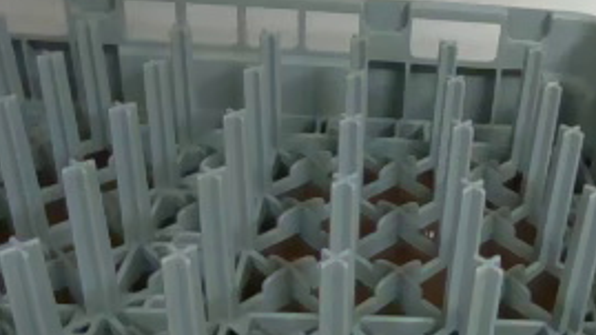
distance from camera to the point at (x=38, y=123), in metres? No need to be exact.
That's 0.52m.
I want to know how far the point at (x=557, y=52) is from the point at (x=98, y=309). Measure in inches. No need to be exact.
The distance is about 13in.
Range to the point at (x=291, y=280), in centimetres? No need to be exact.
Looks like 37cm.
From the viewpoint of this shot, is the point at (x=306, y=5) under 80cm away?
yes
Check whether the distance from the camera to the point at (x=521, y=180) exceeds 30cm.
yes
